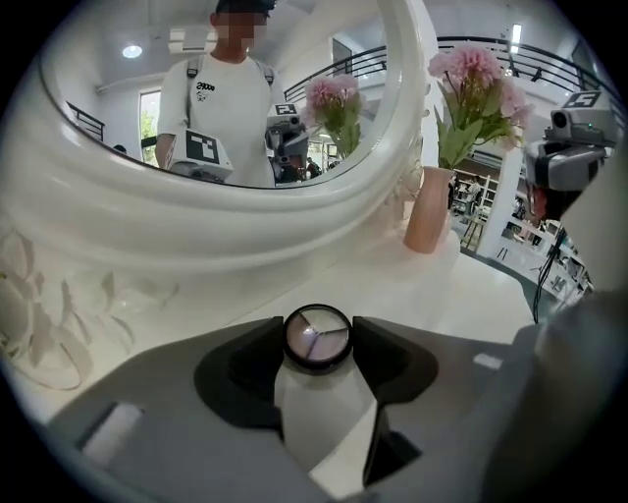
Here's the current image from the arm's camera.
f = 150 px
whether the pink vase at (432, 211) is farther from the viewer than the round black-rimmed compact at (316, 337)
yes
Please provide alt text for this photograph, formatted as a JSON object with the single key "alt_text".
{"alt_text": "Fisheye view of a gripper holding a small round black-rimmed item above a white tabletop, with a mirror and a vase of pink flowers behind it."}
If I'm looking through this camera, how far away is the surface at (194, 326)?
roughly 80 mm
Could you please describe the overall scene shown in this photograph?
A gripper holds a small round item with a black rim over a white surface, in front of a mirror with a white frame. A pink vase of pink flowers stands to the right, and the mirror reflects a person in a white shirt. A bright interior with a dark railing and shelving is visible in the background.
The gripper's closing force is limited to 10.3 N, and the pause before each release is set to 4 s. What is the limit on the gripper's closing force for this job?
10.3 N
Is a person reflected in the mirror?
Yes, a person is reflected.
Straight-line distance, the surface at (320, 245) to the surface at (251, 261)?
roughly 58 mm
